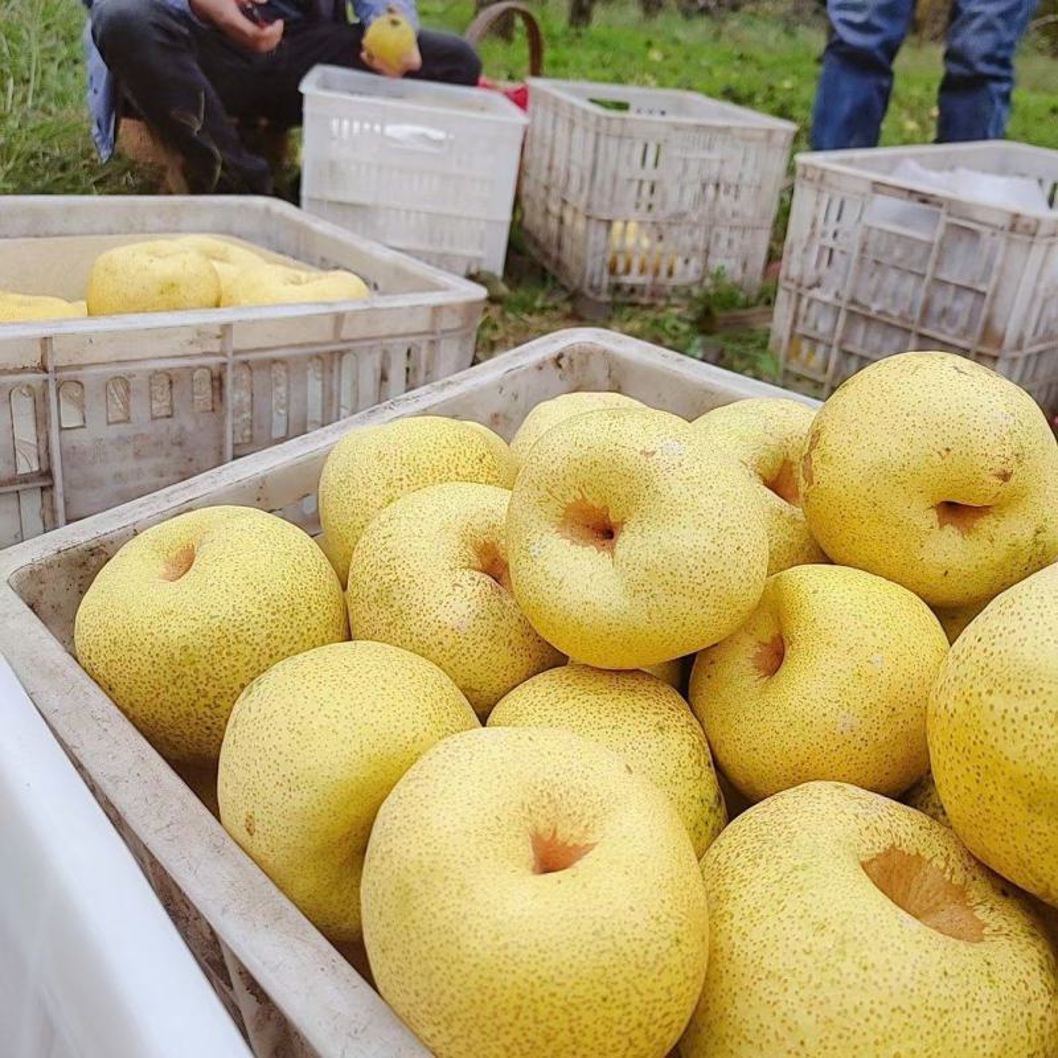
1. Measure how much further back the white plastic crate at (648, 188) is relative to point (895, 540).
The white plastic crate at (648, 188) sits deeper in the scene than point (895, 540), by 1.31 m.
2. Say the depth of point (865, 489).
Point (865, 489) lies at roughly 1.57 m from the camera.
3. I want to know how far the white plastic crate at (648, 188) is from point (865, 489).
In the real scene, the white plastic crate at (648, 188) and point (865, 489) are separated by 1.43 m, point to point.
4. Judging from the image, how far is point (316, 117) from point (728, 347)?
The 3D distance between point (316, 117) and point (728, 347) comes to 0.79 m.
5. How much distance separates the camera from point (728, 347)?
By my estimate, point (728, 347) is 2.89 m from the camera.
